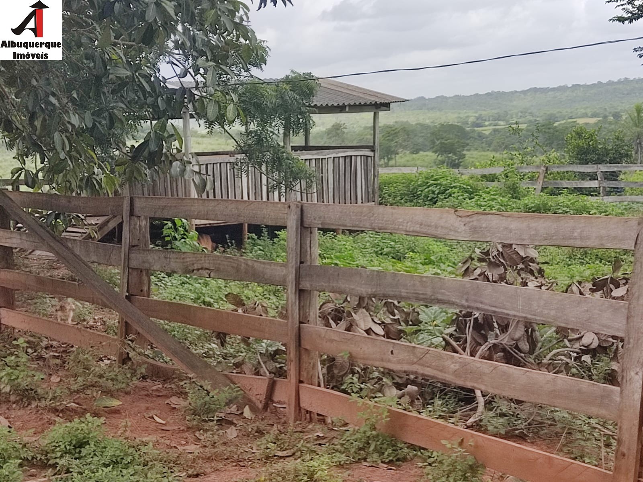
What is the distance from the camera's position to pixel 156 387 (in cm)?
500

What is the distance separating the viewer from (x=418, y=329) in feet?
17.0

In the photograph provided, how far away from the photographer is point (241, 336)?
5.03 meters

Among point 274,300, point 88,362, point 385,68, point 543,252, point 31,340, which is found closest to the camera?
point 88,362

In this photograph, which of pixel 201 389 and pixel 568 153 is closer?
pixel 201 389

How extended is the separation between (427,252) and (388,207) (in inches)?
338

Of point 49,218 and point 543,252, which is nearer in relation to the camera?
point 49,218

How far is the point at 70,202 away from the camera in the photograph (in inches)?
216

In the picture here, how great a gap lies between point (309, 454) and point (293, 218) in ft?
4.52

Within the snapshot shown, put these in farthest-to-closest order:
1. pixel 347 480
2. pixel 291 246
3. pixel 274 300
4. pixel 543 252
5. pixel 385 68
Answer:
pixel 385 68, pixel 543 252, pixel 274 300, pixel 291 246, pixel 347 480

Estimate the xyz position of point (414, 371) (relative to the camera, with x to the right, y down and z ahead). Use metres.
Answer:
(0.51, 0.72, 3.78)

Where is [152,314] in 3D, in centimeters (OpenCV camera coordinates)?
(-124, 54, 505)

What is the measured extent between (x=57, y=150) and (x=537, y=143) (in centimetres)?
2334

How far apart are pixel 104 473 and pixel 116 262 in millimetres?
2121

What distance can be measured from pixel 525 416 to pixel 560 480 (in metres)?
1.03

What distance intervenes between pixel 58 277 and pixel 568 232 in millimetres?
8394

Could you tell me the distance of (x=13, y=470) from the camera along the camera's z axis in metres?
3.33

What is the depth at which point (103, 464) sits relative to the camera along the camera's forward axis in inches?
140

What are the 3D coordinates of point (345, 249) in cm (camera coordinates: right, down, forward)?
(43, 15, 1252)

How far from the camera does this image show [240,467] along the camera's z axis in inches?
149

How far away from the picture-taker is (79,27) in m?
5.12

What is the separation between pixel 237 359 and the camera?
17.1 feet

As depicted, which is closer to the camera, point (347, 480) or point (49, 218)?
point (347, 480)
